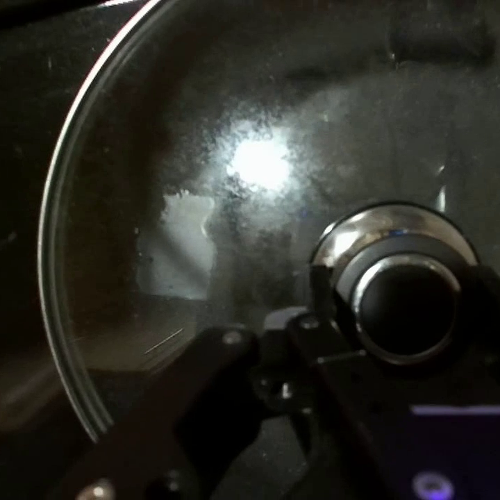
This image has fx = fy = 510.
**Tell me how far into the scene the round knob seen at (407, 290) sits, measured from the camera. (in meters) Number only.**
0.153

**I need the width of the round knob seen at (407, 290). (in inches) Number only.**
1.3

